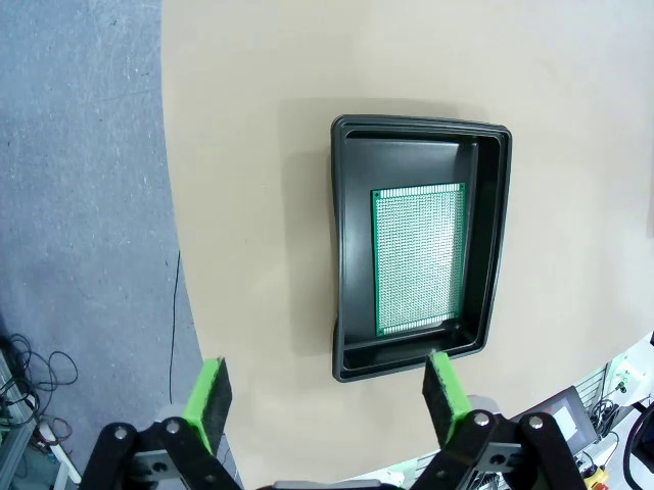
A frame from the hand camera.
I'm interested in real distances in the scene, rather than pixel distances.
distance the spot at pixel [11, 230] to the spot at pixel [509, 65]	1406 mm
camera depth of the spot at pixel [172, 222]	1064 mm
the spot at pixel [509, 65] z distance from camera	262 mm
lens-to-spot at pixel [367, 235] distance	267 mm
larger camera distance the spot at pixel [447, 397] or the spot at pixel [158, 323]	the spot at pixel [158, 323]
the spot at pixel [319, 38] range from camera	219 mm
